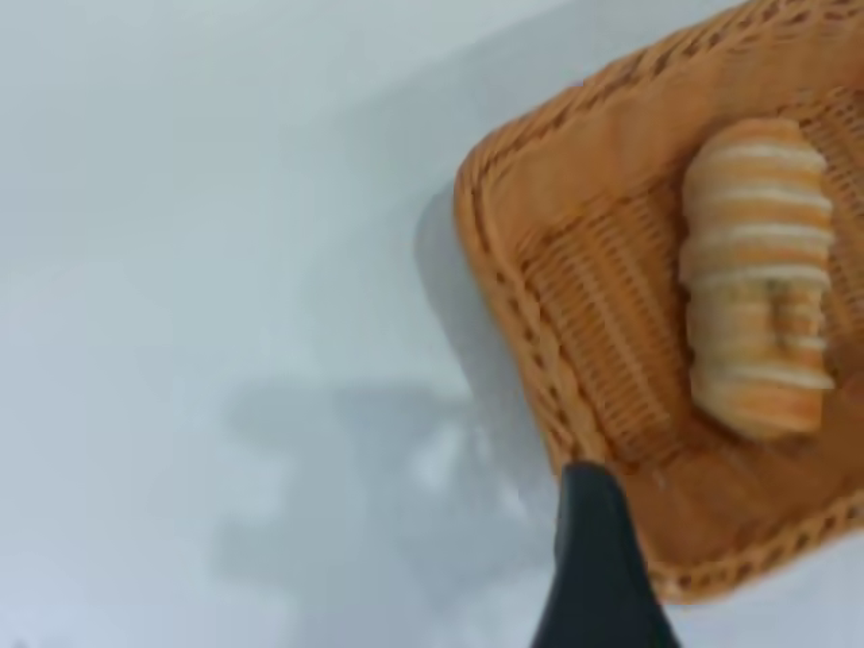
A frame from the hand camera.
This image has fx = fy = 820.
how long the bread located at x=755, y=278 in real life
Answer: Approximately 14.3 centimetres.
